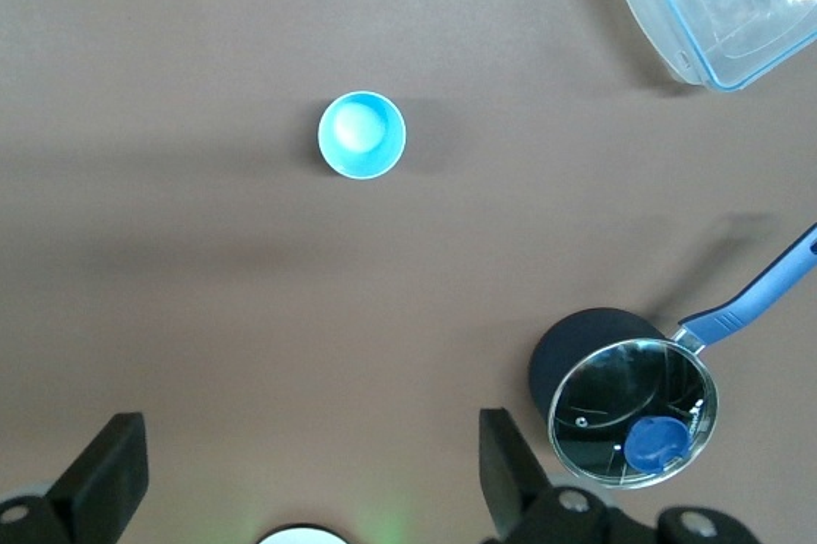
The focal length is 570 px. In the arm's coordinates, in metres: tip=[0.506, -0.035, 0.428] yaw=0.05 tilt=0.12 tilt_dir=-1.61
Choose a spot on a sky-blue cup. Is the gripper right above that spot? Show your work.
Sky-blue cup: pixel (363, 132)
Going straight down, the gripper lands at: (341, 170)
Gap right in the image ≈ 0.023 m
Gap up in the image ≈ 0.039 m
Image right, in the arm's axes = (cos(yaw), sin(yaw)) = (cos(0.05), sin(0.05)) = (0.999, 0.050)
Image up, in the arm's axes = (-sin(yaw), cos(yaw)) = (-0.050, 0.999)
Move = gap right × image right + gap up × image up = 0.023 × (0.999, 0.050) + 0.039 × (-0.050, 0.999) = (0.021, 0.040) m
Target = tip + move = (0.506, -0.035) + (0.021, 0.040) = (0.527, 0.005) m
Distance to move = √(0.021² + 0.040²) = 0.045 m
Lined up (within 0.02 m)? 0.045 ≥ 0.02, so no
